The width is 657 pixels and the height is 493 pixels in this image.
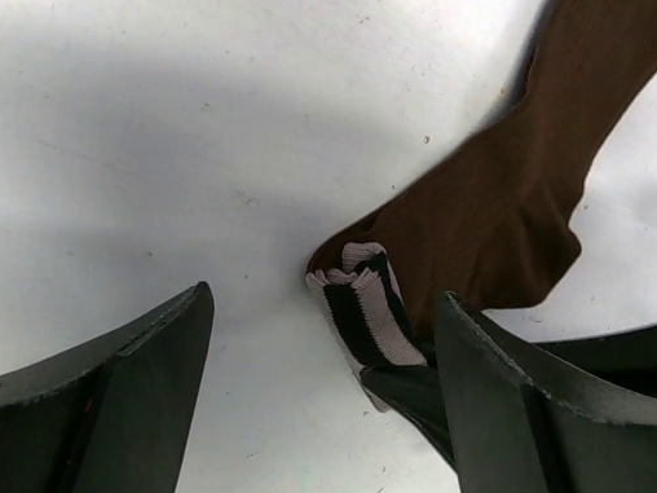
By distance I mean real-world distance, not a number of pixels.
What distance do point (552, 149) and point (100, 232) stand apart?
0.627ft

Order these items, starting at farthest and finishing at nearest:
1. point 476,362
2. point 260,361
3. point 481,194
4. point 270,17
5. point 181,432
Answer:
point 481,194 > point 260,361 > point 270,17 > point 181,432 > point 476,362

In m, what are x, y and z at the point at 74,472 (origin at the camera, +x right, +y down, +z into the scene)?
(-0.038, 0.034, 0.077)

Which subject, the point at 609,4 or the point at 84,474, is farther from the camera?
the point at 609,4

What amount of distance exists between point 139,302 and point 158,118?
0.191ft

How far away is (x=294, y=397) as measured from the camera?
8.26 inches

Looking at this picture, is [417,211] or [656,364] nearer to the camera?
[656,364]

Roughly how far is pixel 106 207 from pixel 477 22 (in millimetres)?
149

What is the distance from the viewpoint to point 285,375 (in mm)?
203

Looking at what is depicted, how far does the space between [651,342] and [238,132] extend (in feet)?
0.498

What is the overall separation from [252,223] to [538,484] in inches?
4.89

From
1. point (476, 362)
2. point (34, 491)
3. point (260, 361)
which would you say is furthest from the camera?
point (260, 361)

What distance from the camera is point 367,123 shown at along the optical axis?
182 millimetres

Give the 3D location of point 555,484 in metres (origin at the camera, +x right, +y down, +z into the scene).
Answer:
(0.029, 0.031, 0.064)

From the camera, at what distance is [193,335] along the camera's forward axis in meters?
0.133

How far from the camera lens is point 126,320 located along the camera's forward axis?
0.163 meters

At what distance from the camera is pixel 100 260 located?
0.152 m

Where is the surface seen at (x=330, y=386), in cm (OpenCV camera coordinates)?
(0.1, 6.0, 21.8)

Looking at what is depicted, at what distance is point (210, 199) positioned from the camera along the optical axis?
0.163m

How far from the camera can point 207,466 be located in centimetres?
19.9

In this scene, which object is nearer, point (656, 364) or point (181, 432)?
point (181, 432)

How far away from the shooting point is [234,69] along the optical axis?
153 mm

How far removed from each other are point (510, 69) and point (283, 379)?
0.158 metres
